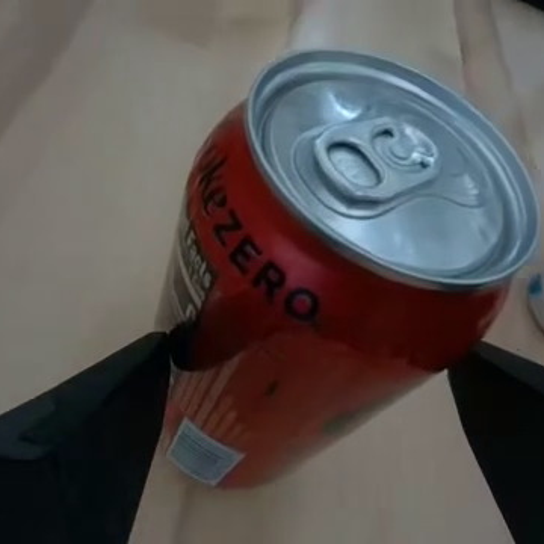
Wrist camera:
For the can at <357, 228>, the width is 2.1in.
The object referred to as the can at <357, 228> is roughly 4.1in long.
